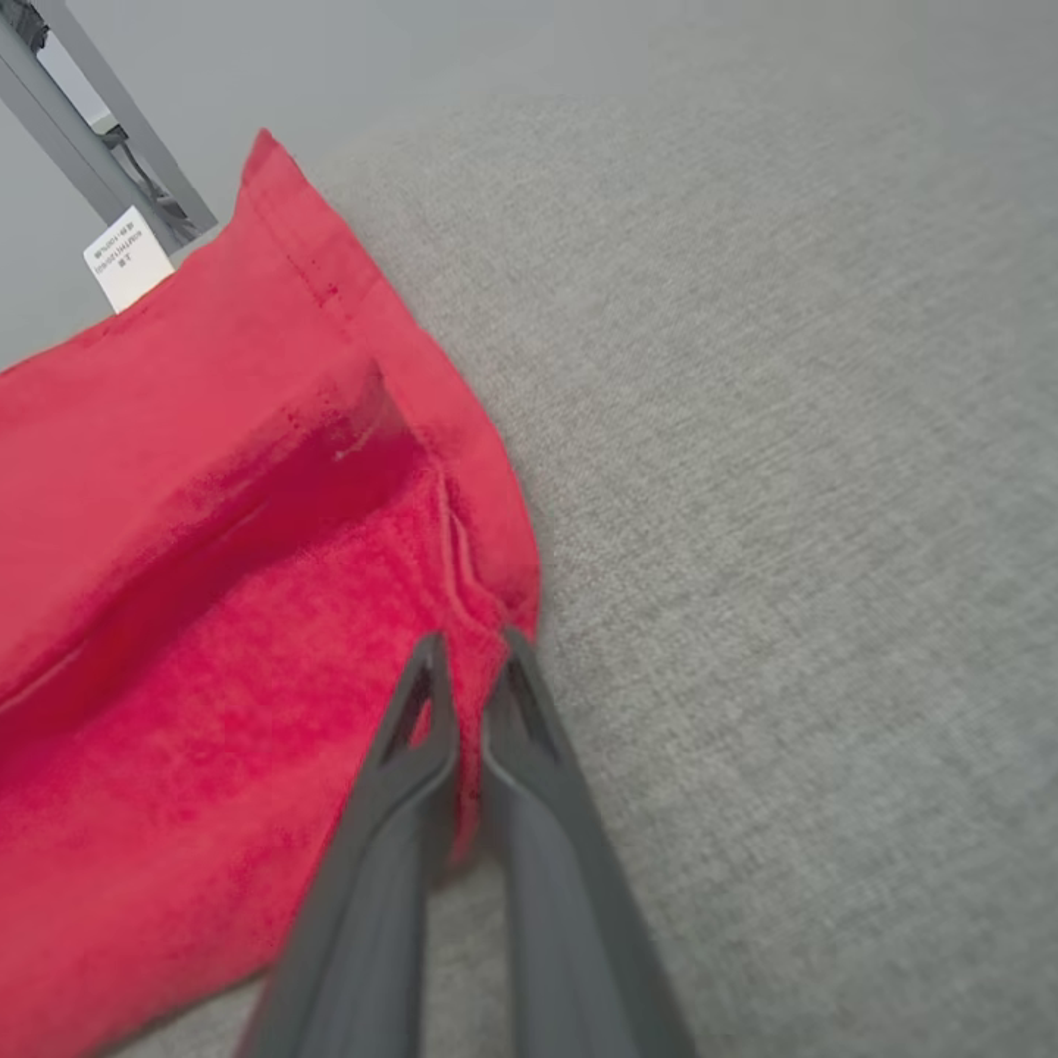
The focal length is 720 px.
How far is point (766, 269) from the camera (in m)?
0.135
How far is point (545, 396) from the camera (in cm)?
13.8
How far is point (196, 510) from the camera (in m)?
0.115
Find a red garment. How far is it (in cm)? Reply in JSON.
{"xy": [84, 622], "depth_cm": 11.9}
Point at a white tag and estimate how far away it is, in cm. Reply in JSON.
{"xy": [130, 266], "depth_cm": 24.3}
